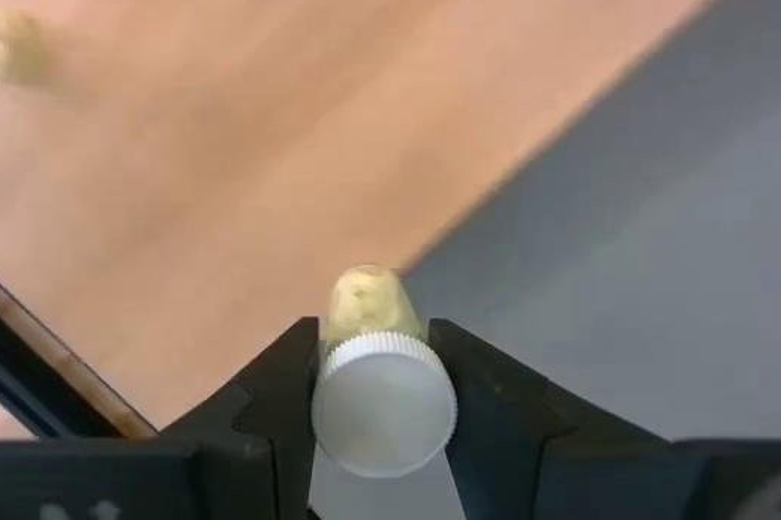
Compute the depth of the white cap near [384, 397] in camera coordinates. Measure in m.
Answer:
0.084
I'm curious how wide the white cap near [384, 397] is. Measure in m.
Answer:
0.025
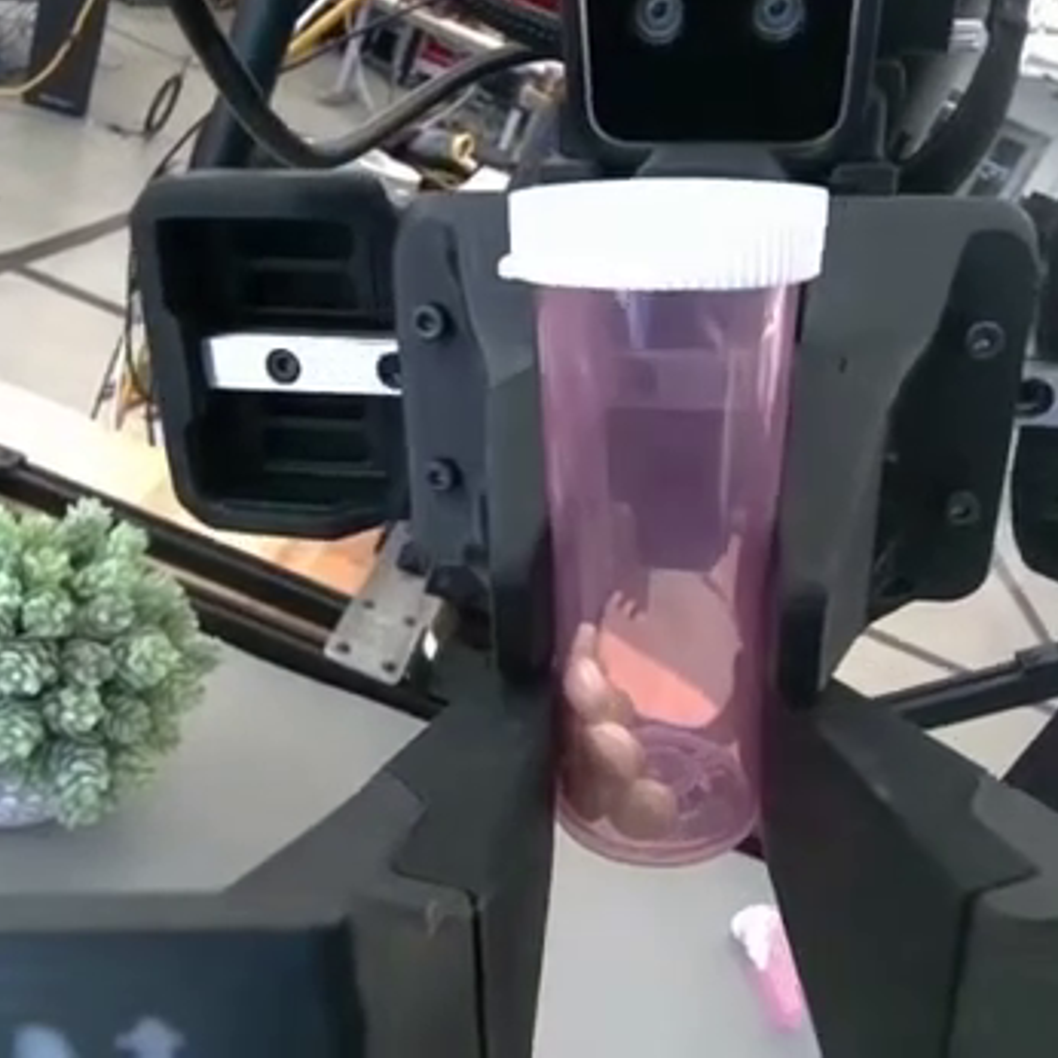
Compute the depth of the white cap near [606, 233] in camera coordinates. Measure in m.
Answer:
0.080
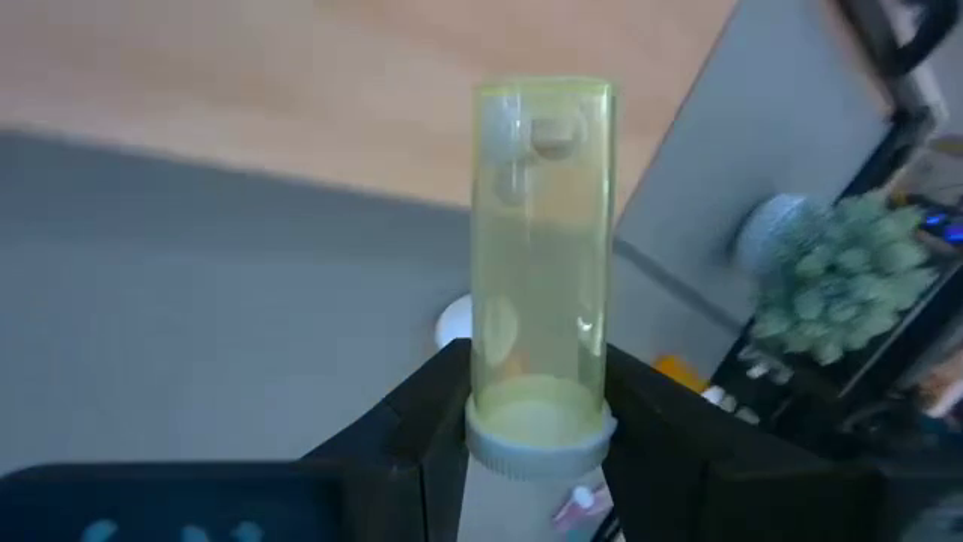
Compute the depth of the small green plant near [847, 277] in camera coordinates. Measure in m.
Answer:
0.383
